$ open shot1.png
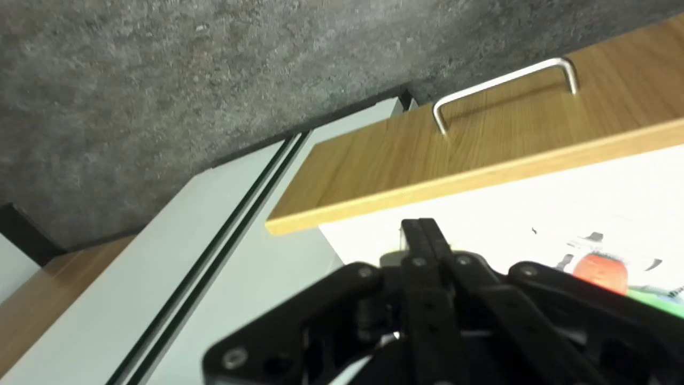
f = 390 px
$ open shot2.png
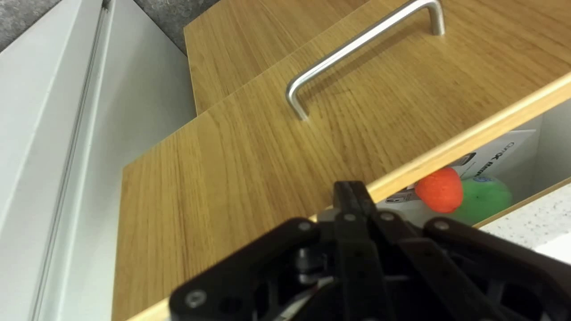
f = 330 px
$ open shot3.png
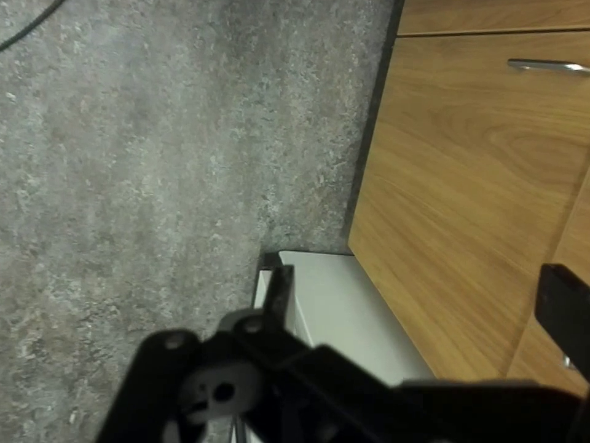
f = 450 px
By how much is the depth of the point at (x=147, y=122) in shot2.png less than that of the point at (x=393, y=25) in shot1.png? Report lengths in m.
0.522m

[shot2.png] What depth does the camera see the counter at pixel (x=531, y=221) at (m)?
0.230m

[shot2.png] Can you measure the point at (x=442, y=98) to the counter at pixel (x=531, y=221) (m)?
0.127m

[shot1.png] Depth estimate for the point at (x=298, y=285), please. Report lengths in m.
0.596m

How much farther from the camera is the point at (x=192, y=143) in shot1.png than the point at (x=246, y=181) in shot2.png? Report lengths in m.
1.273m

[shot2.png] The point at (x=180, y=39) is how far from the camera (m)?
0.887m

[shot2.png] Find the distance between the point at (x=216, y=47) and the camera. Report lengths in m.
0.638m

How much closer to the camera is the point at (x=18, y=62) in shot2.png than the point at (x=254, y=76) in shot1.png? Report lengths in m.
0.677m

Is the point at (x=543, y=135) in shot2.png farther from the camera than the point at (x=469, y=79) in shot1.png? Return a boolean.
false

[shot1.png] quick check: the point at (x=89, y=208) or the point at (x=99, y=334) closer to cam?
the point at (x=99, y=334)

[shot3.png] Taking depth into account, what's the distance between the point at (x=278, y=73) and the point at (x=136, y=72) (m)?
0.291m

